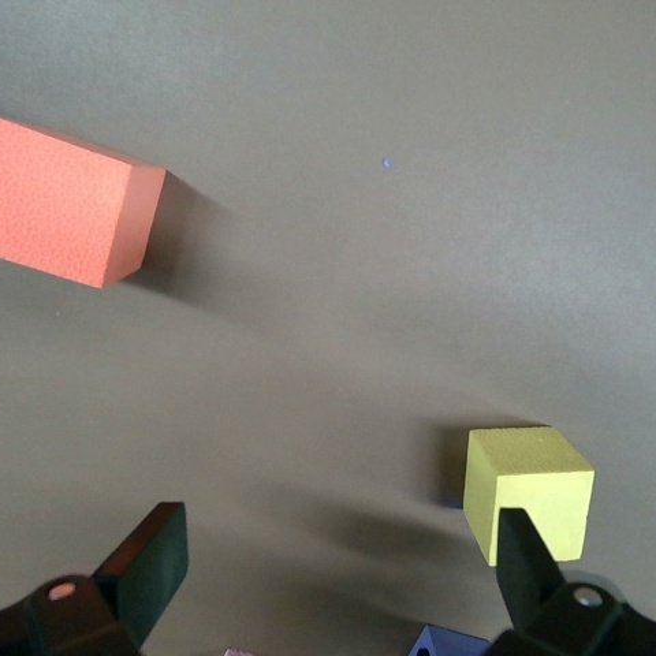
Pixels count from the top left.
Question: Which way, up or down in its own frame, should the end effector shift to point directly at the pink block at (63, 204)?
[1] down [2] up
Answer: [2]

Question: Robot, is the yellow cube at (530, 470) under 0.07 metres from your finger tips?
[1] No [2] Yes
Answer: [1]

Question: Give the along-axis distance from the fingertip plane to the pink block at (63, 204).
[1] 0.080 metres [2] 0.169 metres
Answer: [1]

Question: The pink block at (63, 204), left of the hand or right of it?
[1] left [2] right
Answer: [1]

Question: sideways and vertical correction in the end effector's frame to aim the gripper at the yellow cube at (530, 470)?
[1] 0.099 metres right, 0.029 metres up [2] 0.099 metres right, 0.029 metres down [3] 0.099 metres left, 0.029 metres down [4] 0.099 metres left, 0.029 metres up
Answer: [2]

